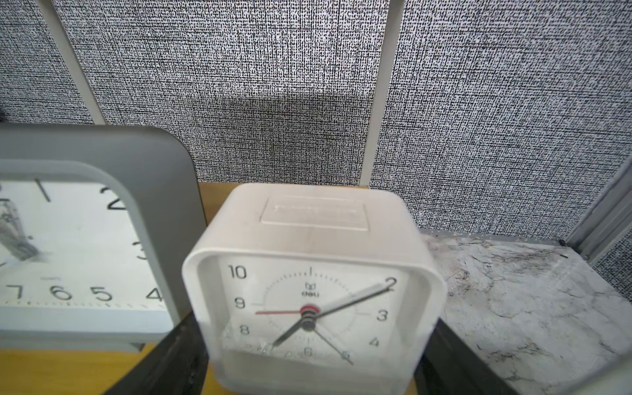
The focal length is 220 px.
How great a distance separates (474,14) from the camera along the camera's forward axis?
29.4cm

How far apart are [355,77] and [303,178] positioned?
19.3cm

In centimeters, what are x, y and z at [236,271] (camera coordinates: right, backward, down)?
(-2.5, -7.6, 2.6)

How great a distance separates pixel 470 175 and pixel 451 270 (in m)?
0.168

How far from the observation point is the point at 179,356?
0.072 meters

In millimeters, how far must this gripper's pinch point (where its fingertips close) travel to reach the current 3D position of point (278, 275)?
34

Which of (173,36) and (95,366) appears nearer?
(95,366)

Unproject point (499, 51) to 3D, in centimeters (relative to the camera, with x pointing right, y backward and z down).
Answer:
(27.0, -31.1, -18.3)

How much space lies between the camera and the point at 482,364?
0.062 metres

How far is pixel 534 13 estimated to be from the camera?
286mm

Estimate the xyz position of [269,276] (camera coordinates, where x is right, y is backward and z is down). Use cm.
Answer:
(-1.3, -7.5, 2.7)

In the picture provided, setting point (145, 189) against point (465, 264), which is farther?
point (465, 264)

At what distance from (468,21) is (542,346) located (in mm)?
400

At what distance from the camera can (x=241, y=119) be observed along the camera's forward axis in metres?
0.399

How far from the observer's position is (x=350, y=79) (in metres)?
0.353

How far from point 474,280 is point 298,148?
0.355m

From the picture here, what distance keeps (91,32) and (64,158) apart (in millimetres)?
460

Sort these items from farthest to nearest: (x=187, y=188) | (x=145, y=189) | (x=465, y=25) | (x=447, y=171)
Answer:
(x=447, y=171)
(x=465, y=25)
(x=187, y=188)
(x=145, y=189)

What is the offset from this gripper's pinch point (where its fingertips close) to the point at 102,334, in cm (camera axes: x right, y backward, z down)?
(-11.0, -2.2, 2.0)

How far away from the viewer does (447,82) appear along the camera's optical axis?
338 mm

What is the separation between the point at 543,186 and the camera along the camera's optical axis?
0.397 meters

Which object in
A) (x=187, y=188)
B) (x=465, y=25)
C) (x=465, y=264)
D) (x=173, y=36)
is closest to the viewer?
(x=187, y=188)

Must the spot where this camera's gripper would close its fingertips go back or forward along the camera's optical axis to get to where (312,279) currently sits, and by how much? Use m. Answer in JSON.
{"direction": "back", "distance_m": 0.022}

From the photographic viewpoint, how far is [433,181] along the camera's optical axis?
16.56 inches

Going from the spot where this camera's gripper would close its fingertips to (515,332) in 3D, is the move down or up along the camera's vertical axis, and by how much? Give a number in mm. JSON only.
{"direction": "down", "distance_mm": 119}

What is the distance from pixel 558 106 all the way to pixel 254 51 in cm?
47.0

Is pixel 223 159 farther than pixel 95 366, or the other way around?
pixel 223 159
